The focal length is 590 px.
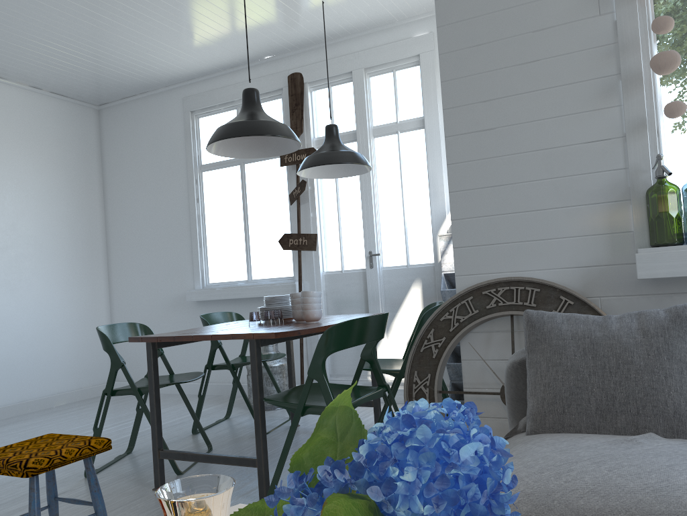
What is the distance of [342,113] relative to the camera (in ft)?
20.2

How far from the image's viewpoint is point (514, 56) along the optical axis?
3.00 metres

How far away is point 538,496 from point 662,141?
1861mm

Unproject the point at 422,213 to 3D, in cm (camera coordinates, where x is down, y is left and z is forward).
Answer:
(-54, -76, 577)

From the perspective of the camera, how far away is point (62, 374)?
22.8 feet

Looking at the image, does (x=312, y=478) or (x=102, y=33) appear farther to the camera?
(x=102, y=33)

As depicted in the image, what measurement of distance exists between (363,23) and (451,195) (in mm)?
3308

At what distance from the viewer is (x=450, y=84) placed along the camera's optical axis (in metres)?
3.16

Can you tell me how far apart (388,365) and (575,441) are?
7.07ft

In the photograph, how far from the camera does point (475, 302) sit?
3037mm

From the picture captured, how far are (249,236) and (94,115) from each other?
2827 mm

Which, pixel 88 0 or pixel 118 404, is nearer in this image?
pixel 88 0

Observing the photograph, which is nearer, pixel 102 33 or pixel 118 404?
pixel 102 33

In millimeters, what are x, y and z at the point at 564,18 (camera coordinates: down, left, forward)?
(-1216, -1075, 2894)

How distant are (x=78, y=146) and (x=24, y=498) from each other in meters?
4.94

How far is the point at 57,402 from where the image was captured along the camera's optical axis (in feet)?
22.4

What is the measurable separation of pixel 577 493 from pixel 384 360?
2722 mm

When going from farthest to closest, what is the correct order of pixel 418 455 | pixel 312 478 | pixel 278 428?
pixel 278 428 > pixel 312 478 > pixel 418 455

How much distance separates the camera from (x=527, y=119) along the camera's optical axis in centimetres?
298

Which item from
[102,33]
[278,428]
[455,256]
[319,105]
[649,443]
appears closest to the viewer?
[649,443]

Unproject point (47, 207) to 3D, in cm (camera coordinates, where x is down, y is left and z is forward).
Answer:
(-72, 345, 692)

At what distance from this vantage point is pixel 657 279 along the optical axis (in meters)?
2.72

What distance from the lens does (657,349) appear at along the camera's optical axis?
218cm
